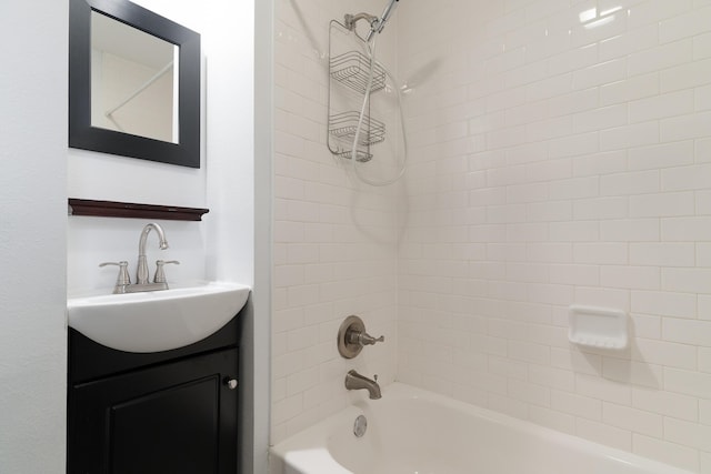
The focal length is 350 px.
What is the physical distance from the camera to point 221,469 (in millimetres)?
1225

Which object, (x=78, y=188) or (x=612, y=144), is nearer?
(x=78, y=188)

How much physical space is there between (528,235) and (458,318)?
0.52 metres

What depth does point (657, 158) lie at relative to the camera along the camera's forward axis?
4.16 ft

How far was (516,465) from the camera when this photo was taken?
1493 mm

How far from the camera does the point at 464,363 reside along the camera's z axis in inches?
68.2

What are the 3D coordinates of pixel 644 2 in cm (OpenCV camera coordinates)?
(106, -86, 129)

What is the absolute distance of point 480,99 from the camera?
168cm

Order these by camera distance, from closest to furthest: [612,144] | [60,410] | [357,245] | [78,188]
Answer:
1. [60,410]
2. [78,188]
3. [612,144]
4. [357,245]

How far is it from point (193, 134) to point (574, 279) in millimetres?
1643

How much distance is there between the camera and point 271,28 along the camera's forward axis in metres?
1.34

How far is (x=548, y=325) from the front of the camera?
1486 millimetres

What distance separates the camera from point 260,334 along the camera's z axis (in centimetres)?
129

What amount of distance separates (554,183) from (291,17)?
50.6 inches

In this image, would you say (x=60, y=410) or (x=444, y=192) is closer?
(x=60, y=410)

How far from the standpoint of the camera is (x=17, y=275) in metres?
0.75

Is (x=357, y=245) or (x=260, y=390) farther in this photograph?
(x=357, y=245)

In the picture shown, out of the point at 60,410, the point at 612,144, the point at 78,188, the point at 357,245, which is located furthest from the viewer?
the point at 357,245

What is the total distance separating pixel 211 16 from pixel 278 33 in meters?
0.31

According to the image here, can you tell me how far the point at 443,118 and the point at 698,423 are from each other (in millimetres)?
1563

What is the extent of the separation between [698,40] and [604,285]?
2.96 ft

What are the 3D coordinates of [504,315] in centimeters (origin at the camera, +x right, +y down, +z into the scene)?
(68, 36, 161)

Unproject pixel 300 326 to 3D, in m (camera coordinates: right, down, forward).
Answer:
(-0.23, 0.37, 1.44)
